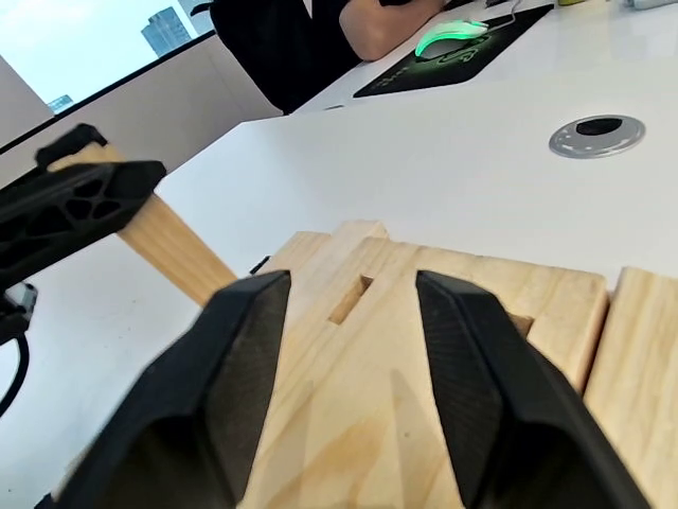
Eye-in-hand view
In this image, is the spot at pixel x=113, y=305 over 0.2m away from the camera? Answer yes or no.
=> Yes.
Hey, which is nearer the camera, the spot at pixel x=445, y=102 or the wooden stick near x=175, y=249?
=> The wooden stick near x=175, y=249.
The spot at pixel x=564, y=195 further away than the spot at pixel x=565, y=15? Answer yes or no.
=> No.
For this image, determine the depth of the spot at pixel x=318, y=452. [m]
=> 0.13m.
